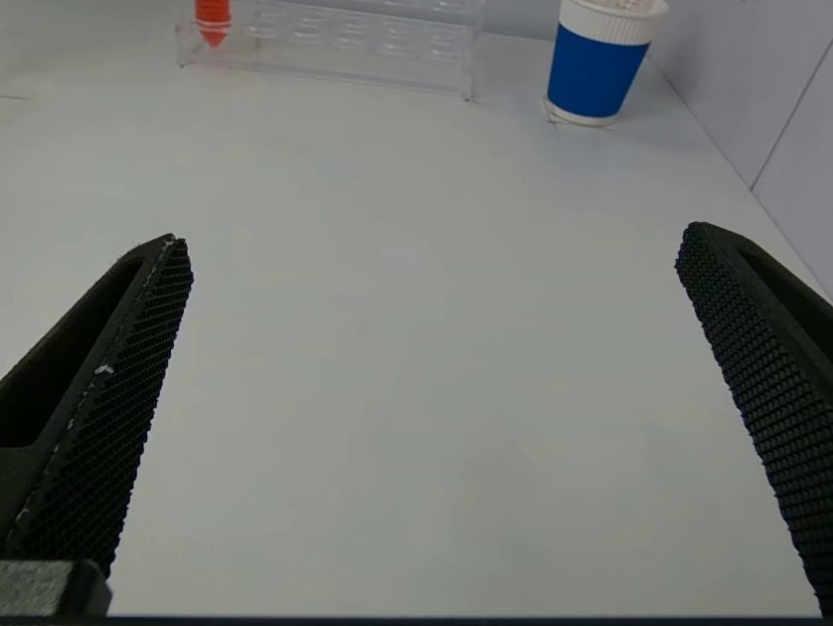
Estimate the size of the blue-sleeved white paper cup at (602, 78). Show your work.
Actual size ~ 8.7 cm
Edges: (595, 124), (614, 7)
Size in pixels = sqrt((614 - 595)**2 + (124 - 7)**2) = 119 px
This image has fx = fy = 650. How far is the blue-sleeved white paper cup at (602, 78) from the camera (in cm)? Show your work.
Depth = focal length * actual size / size in pixels = 650 * 8.7 / 119 = 47.5 cm
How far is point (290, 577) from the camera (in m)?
0.21
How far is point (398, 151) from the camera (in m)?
0.44
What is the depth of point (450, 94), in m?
0.53
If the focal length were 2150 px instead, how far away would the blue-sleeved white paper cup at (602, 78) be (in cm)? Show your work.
Depth = focal length * actual size / size in pixels = 2150 * 8.7 / 119 = 157.2 cm
